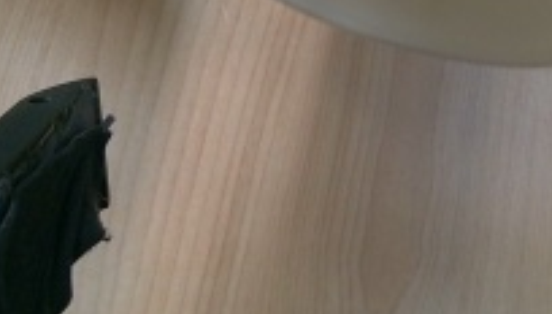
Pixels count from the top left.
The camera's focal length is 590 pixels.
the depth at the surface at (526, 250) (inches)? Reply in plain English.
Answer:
The estimated depth of the surface at (526, 250) from the camera is 8.8in.
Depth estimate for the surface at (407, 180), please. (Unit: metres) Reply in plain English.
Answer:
The surface at (407, 180) is at a depth of 0.222m.
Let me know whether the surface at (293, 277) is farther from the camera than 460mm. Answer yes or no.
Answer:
No.
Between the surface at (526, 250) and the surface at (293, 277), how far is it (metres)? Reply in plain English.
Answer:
The straight-line distance between the surface at (293, 277) and the surface at (526, 250) is 0.089m.
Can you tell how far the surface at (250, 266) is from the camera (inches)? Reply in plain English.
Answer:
The surface at (250, 266) has a depth from the camera of 8.2in.
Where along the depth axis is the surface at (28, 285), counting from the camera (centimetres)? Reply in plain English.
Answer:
Seen from the camera, the surface at (28, 285) lies at a depth of 7.6cm.
